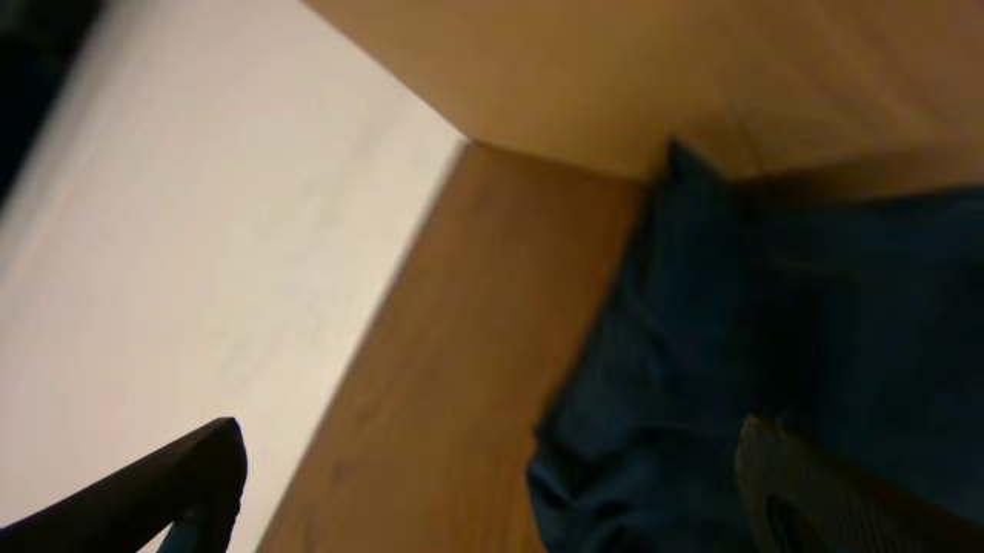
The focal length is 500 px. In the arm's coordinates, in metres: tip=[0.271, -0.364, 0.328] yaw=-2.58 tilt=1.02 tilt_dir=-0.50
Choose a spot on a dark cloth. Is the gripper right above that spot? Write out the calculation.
Dark cloth: pixel (791, 314)
Going straight down, the gripper lands at: (791, 481)
Offset right in the image ≈ 0.023 m
Offset up in the image ≈ 0.110 m
Image right, in the arm's axes = (cos(yaw), sin(yaw)) = (cos(-2.58), sin(-2.58)) = (-0.846, -0.533)
Image up, in the arm's axes = (-sin(yaw), cos(yaw)) = (0.533, -0.846)
Move = offset right * image right + offset up * image up = 0.023 * (-0.846, -0.533) + 0.110 * (0.533, -0.846) = (0.039, -0.105) m
Goal = tip + move = (0.271, -0.364) + (0.039, -0.105) = (0.310, -0.469) m
Length of the move = sqrt(0.039^2 + (-0.105)^2) = 0.112 m
Lined up (within 0.02 m)? 0.112 >= 0.02, so no
